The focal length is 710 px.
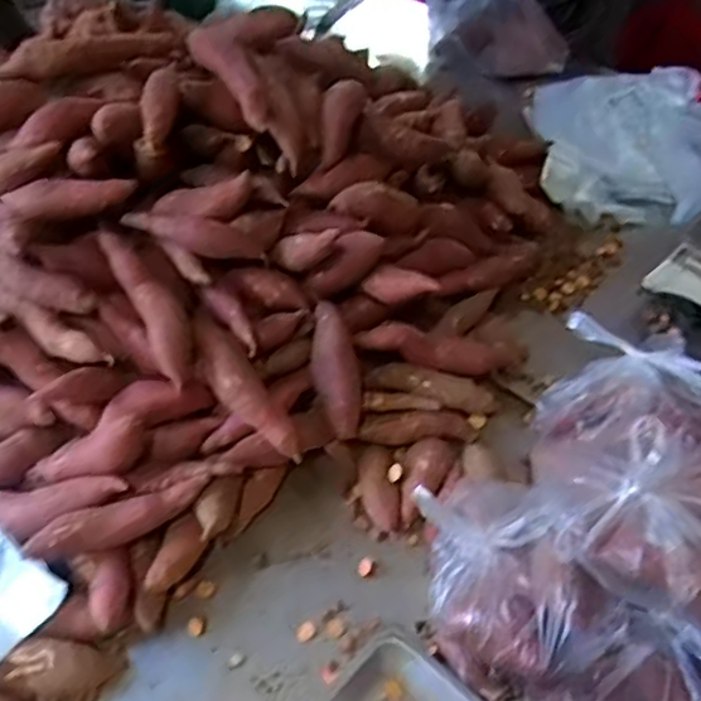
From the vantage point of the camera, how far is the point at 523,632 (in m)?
0.542

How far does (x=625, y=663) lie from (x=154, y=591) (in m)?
0.390

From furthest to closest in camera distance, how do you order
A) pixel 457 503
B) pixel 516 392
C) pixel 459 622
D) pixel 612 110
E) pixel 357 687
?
pixel 612 110
pixel 516 392
pixel 457 503
pixel 459 622
pixel 357 687

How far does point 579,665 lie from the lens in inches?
21.10

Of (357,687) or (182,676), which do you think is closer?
(357,687)

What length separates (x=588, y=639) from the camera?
0.548 meters

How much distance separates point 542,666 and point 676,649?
10.4 centimetres

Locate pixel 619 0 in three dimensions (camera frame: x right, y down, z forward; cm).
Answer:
(44.3, -57.6, 120.3)

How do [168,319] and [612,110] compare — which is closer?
[168,319]

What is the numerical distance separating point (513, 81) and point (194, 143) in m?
0.585

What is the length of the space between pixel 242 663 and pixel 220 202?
16.94 inches

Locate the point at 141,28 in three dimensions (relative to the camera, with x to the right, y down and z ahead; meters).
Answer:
(-0.238, -0.367, 0.822)

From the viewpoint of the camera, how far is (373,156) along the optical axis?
0.778 m

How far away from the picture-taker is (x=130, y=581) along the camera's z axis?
637mm

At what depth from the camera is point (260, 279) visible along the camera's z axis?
0.717 metres

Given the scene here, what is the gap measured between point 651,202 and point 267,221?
520 mm

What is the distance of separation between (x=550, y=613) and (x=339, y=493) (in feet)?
0.824

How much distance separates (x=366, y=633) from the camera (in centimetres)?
63.5

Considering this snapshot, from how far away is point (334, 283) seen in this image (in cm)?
72.0

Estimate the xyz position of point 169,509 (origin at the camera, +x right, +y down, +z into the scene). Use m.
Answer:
(-0.162, 0.143, 0.632)

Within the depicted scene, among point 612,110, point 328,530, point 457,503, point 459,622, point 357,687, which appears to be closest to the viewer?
point 357,687

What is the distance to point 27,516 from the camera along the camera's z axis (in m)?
0.652

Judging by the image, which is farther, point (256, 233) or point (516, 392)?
point (516, 392)
